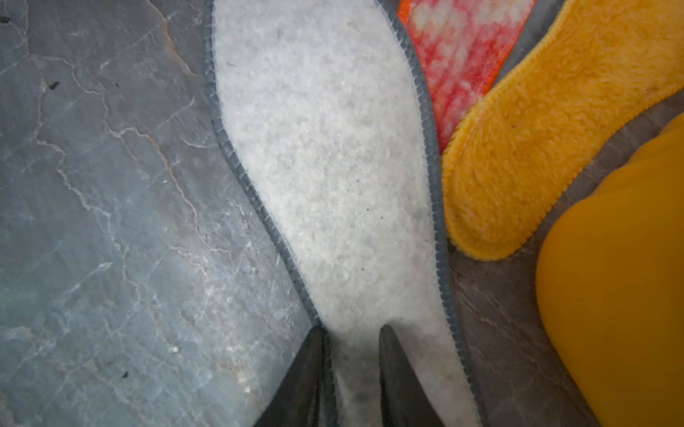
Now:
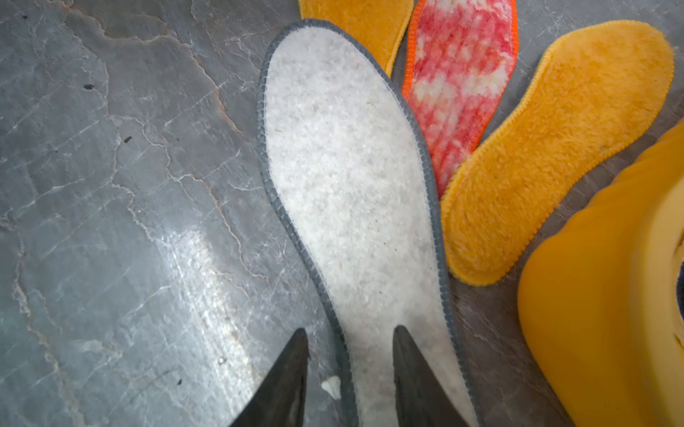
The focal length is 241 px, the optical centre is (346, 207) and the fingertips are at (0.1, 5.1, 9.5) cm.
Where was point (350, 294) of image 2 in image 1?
[326, 271]
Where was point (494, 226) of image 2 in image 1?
[509, 188]
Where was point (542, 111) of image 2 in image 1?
[576, 43]
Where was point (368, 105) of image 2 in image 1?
[349, 28]
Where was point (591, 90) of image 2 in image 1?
[639, 18]
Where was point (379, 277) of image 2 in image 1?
[362, 251]
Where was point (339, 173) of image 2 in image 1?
[310, 119]
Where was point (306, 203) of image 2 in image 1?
[268, 159]
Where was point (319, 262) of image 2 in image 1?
[286, 233]
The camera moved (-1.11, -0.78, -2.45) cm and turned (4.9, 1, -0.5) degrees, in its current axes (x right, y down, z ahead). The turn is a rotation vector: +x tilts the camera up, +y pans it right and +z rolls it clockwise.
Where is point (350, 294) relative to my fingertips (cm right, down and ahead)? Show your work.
Same point in image 1: (326, 271)
Lens distortion: small
Without the rotation = (326, 271) rotated by (-4.9, -1, 0.5) degrees = (320, 294)
Parallax in x = 320 - 350 = -30 px
Pixels from centre = 320 - 346 = -26 px
Depth = (focal length * move right - pixels from centre * move ahead) / parallax = (241 * (-1.11) - (-26) * (-2.45)) / (-30) = (-267.51 - 63.7) / (-30) = -331.21 / (-30) = 11.0 cm
Right of the camera ≈ 0.2 cm
Down from the camera ≈ 3.7 cm
From the fingertips = (right, down, depth) - fingertips = (0.2, 3.7, 11.0) - (0.1, 5.1, 9.5) = (0.1, -1.4, 1.5) cm
Between the fingers? no
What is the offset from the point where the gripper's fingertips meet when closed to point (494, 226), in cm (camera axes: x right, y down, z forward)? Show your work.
Same point in image 1: (509, 188)
Lens distortion: small, but non-square pixels can throw off triangulation
Estimated depth ≈ 13.1 cm
Right of the camera = (x - centre x) * depth / focal length = (494 - 346) * 13.1 / 241 = 8.0 cm
Down from the camera = (y - centre y) * depth / focal length = (226 - 207) * 13.1 / 241 = 1.0 cm
From the fingertips = (right, down, depth) - fingertips = (8.0, 1.0, 13.1) - (0.1, 5.1, 9.5) = (7.9, -4.1, 3.6) cm
Between the fingers? no
